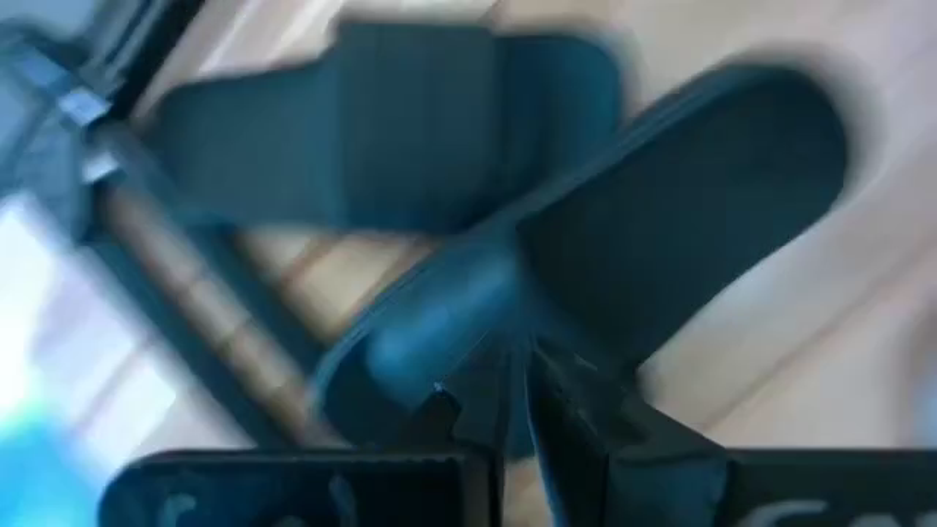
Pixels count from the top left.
To line the gripper up with the black slide @ (615, 251), it needs to move 4 centimetres right.
The approach depth from the fingertips to the black slide @ (615, 251) is about 8 centimetres.
